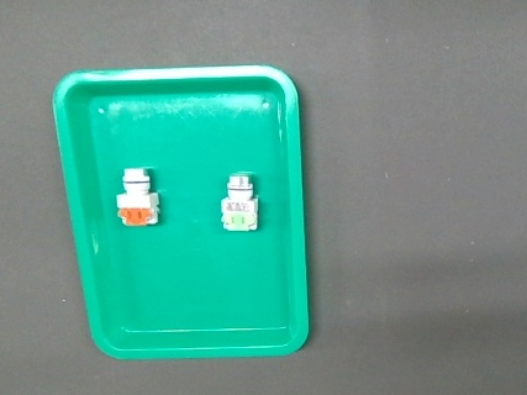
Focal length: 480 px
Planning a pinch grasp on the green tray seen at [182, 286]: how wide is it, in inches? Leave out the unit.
10.4
